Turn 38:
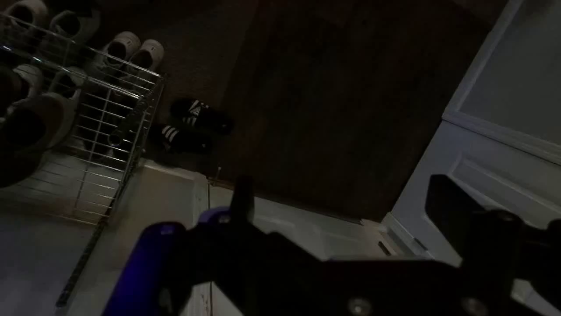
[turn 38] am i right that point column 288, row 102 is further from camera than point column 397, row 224 No
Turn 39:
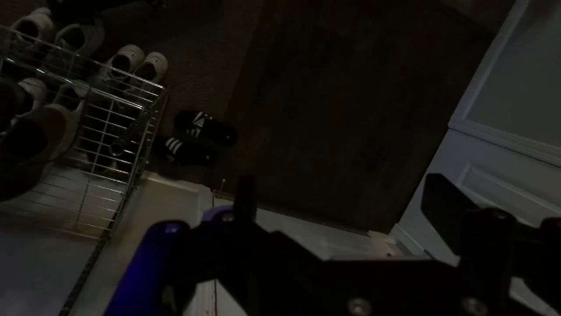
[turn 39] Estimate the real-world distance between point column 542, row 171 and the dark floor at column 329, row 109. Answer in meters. About 0.90 m
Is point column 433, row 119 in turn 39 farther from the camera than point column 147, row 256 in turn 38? Yes
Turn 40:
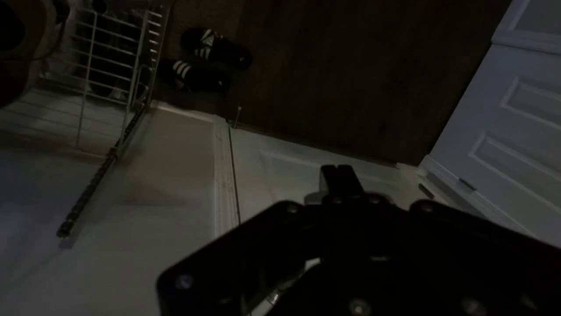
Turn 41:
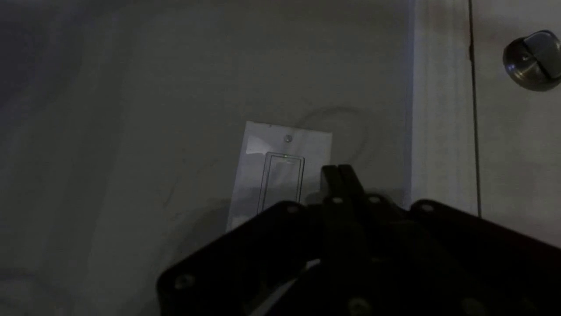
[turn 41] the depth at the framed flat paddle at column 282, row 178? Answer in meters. About 0.28 m
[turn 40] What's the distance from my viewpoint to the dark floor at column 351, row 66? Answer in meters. About 1.45 m
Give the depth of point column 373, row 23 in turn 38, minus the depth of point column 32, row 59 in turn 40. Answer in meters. 0.86 m
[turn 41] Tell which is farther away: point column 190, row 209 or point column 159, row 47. Point column 159, row 47
